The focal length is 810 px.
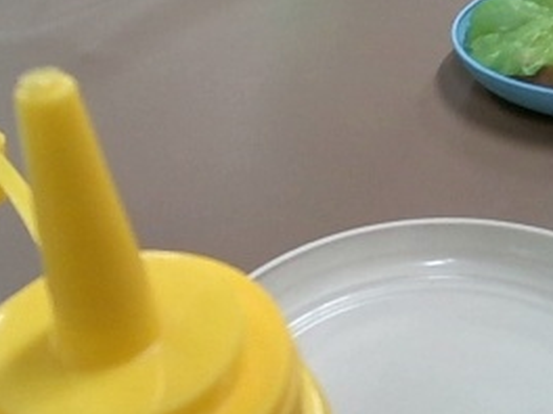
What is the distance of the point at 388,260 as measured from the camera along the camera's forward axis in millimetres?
351

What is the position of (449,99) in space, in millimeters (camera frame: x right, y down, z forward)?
(106, -65, 501)

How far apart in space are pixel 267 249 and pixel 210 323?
306 mm

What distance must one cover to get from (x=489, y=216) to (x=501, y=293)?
7.3 cm

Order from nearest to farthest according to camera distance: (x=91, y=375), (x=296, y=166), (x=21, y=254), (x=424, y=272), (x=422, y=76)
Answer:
(x=91, y=375), (x=424, y=272), (x=21, y=254), (x=296, y=166), (x=422, y=76)

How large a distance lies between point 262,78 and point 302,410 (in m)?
0.478

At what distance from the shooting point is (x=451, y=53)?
55.5cm

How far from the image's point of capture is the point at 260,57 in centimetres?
59.3

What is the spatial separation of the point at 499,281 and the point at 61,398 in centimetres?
27.3

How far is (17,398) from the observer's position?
0.290 feet

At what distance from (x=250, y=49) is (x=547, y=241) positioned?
0.331 meters

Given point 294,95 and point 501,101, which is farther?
point 294,95

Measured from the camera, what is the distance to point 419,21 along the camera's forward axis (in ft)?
1.986

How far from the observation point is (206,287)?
99 mm

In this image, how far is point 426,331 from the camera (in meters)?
0.326

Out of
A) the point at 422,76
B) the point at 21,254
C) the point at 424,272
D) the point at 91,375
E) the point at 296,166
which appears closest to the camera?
the point at 91,375

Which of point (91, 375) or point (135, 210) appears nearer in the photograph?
point (91, 375)

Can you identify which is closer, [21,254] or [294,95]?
[21,254]

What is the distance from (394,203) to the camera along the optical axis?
41.6 centimetres

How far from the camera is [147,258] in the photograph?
10.3 cm

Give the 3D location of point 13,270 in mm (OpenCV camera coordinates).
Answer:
(-136, 33, 417)

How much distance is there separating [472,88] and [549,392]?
25.8 centimetres

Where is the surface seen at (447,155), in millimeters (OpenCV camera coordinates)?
(93, -28, 447)
